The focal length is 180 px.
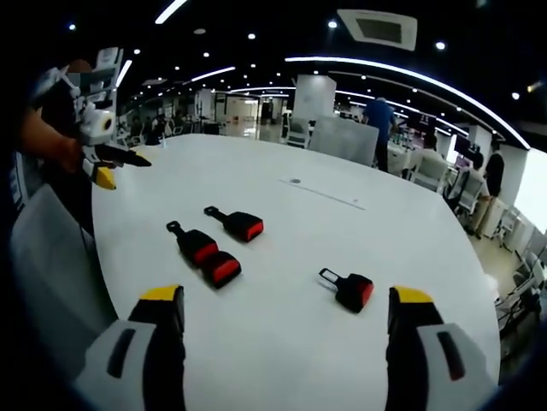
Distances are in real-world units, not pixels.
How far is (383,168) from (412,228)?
236.6cm

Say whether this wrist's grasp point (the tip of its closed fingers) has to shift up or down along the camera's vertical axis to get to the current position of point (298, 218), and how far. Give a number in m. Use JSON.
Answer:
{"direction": "up", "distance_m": 0.043}

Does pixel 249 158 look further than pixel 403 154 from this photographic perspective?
No

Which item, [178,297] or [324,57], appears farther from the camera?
[324,57]

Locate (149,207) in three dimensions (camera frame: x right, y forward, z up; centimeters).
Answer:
(-33.9, 38.3, 0.8)

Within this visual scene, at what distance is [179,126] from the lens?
15.085ft

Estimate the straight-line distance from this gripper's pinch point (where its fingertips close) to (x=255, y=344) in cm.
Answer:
10.8

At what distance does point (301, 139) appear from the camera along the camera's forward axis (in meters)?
2.78

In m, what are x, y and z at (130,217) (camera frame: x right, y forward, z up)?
(-0.372, 0.335, -0.018)

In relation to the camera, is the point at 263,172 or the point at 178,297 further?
the point at 263,172

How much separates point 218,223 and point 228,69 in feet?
20.77

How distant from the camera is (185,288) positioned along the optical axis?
0.720 ft

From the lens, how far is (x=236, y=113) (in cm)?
573.3

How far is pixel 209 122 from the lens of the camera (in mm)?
5147

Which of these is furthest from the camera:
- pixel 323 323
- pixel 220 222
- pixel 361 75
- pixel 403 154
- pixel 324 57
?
pixel 361 75

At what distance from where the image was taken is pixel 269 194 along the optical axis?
503 millimetres

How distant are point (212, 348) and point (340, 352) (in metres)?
0.15

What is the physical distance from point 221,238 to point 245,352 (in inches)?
8.41

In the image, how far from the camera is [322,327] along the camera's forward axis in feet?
0.63

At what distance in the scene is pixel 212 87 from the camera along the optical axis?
549.9cm

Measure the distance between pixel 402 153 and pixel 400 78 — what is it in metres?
3.03

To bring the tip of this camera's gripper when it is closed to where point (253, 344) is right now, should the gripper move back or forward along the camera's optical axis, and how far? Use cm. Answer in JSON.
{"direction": "forward", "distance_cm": 4.1}

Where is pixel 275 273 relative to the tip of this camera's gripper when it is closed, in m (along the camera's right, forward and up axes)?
(-0.010, 0.143, -0.036)

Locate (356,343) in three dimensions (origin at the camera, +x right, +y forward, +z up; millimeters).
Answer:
(98, 168, -170)

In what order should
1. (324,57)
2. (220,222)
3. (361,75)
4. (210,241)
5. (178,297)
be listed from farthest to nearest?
(361,75)
(324,57)
(220,222)
(210,241)
(178,297)

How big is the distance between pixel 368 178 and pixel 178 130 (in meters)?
5.76

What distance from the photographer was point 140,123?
4.38m
